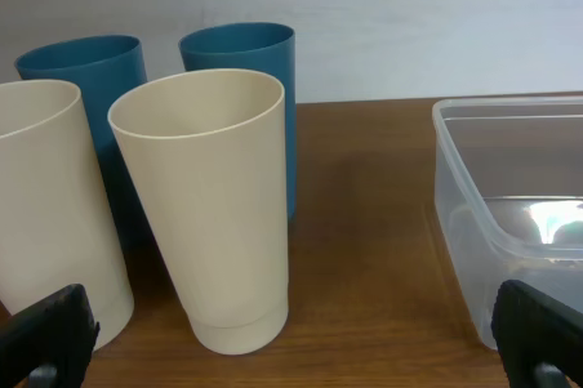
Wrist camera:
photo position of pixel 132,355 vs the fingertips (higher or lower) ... lower
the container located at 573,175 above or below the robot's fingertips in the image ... above
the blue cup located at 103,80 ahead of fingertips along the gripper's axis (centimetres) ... 21
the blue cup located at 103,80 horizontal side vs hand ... left
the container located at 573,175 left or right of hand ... right
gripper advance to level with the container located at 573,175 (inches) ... 10
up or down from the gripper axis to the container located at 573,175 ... down
